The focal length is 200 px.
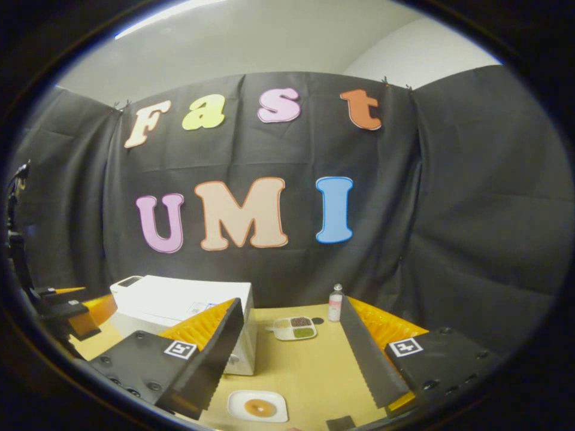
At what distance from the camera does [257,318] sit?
0.70 metres

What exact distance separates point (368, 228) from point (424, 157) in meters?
0.49

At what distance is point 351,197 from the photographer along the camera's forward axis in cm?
76.3

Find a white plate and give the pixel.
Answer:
(258,406)

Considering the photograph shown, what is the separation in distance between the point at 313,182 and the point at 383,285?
0.68 m

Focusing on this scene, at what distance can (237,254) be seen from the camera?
75.5 cm

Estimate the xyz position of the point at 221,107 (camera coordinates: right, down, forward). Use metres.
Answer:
(-0.296, -0.552, 0.693)

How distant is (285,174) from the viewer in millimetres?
732

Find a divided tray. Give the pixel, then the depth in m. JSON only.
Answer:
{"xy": [294, 328], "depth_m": 0.607}

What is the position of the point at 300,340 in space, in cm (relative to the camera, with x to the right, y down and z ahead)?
(4.3, 50.2, 54.2)

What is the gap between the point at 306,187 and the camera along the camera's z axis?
743mm

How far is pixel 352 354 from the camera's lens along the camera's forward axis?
43.1cm

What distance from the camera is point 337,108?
2.371 feet

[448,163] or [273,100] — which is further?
[273,100]

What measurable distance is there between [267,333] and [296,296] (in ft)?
0.83

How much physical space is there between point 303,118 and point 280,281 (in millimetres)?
801

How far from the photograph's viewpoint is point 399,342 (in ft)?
0.20

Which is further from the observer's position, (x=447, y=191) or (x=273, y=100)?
(x=273, y=100)
